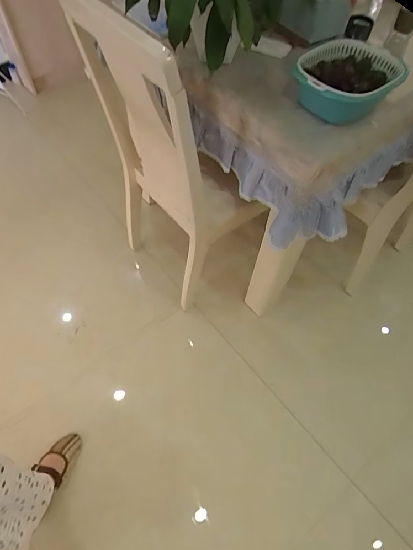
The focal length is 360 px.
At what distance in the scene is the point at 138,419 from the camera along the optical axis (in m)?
1.229

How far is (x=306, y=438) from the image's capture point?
1135 millimetres

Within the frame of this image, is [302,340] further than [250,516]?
Yes

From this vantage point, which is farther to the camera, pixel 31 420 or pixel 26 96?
pixel 26 96

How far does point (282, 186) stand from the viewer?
823mm

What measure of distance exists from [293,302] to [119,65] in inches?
36.93

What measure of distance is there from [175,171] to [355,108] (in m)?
0.458

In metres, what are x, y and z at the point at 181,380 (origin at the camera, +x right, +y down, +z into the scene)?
(-0.088, 0.378, 1.283)

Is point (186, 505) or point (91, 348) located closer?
point (186, 505)

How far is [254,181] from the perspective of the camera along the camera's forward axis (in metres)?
0.891

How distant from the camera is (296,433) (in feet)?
3.755

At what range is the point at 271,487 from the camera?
109.5 cm

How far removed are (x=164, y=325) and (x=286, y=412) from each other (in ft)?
1.718

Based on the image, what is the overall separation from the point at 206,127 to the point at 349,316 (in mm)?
842

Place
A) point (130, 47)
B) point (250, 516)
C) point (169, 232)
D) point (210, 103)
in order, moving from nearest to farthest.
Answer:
1. point (130, 47)
2. point (210, 103)
3. point (250, 516)
4. point (169, 232)

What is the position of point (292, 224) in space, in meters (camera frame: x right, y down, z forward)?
(0.201, -0.117, 0.831)

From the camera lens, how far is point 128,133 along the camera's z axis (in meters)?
1.025

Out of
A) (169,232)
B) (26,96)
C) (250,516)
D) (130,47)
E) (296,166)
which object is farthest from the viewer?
(26,96)

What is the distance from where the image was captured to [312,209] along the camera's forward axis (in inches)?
30.94

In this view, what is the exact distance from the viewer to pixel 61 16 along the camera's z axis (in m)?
1.535

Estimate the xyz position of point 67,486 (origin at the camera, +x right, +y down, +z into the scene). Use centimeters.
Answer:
(-43.1, 65.3, 111.2)

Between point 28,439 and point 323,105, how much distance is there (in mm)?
1341

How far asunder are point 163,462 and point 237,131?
101.7 centimetres
